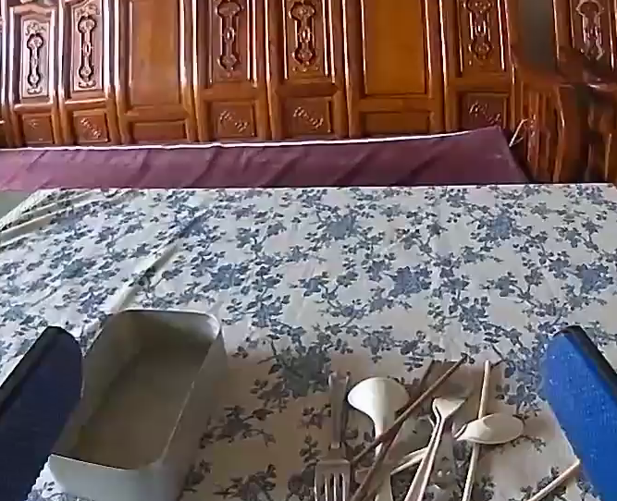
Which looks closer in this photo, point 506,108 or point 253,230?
point 253,230

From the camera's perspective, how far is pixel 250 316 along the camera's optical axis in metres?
0.650

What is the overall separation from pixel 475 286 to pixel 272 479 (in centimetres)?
35.1

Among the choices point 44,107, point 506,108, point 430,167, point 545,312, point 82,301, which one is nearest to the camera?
point 545,312

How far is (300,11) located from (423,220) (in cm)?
93.0

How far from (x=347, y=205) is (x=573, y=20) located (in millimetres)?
976

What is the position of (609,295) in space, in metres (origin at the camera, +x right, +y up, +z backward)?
(0.355, -0.062, -0.611)

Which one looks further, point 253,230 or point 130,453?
point 253,230

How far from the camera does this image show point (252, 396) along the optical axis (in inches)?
21.07

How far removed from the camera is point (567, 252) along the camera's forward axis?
2.317 ft

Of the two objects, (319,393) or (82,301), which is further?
(82,301)

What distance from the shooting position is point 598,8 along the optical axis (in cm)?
132.5

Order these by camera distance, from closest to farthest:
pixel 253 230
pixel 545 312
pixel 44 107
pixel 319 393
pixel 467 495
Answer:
pixel 467 495, pixel 319 393, pixel 545 312, pixel 253 230, pixel 44 107

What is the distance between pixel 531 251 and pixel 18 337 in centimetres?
66.1

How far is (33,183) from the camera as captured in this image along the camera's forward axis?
1.416 meters

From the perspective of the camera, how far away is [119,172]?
1.436 m

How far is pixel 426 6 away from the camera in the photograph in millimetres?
1416

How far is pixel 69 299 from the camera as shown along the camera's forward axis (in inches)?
27.52

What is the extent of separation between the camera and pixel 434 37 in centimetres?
143.5

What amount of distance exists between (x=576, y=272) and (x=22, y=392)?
0.691 meters

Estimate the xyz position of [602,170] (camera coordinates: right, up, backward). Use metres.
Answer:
(0.611, 0.152, -1.066)

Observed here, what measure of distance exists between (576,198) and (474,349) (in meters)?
0.422

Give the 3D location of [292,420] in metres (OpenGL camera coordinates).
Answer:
(-0.014, -0.154, -0.502)
